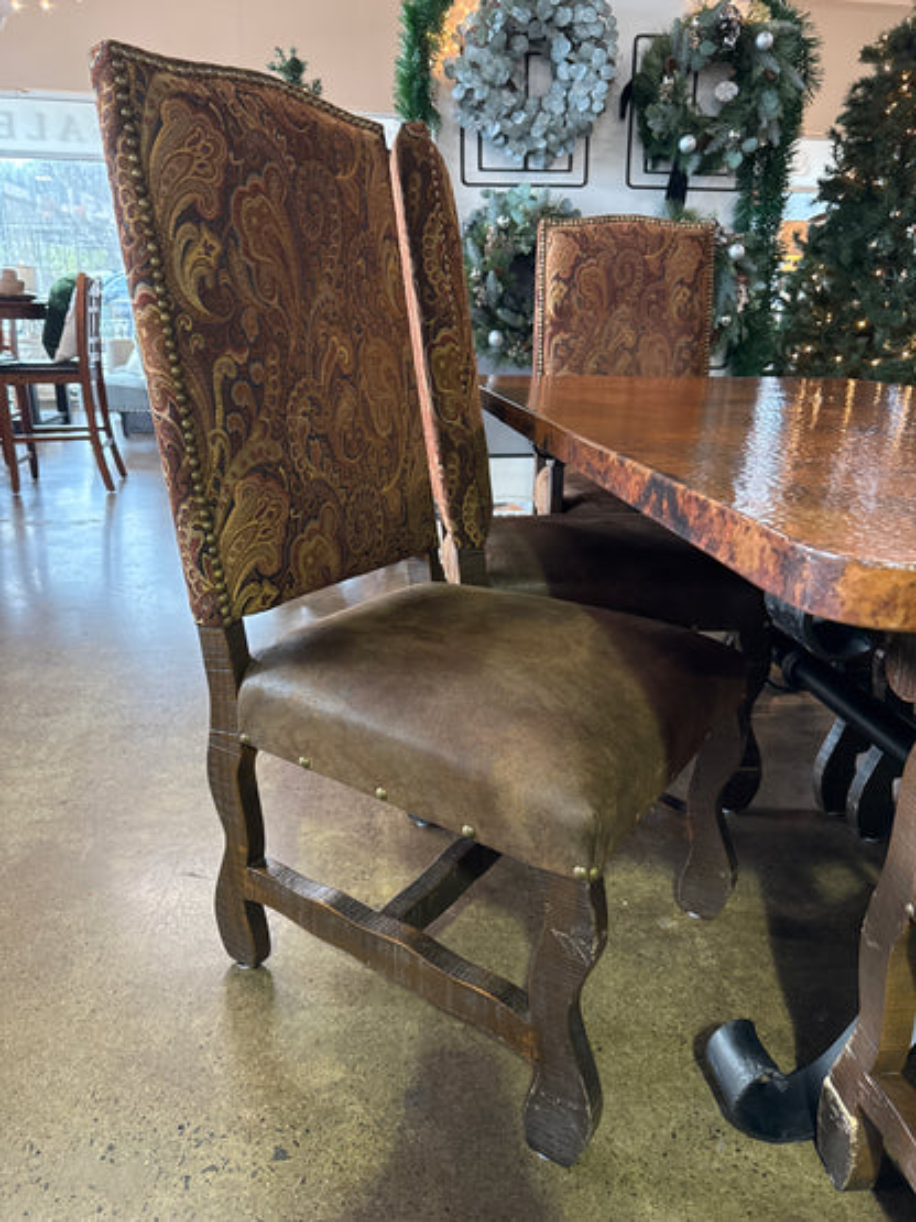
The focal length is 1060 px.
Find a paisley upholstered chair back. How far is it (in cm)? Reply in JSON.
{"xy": [265, 329], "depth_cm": 123.7}
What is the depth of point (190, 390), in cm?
116.6
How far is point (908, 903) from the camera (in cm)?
98.6
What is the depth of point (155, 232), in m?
1.13
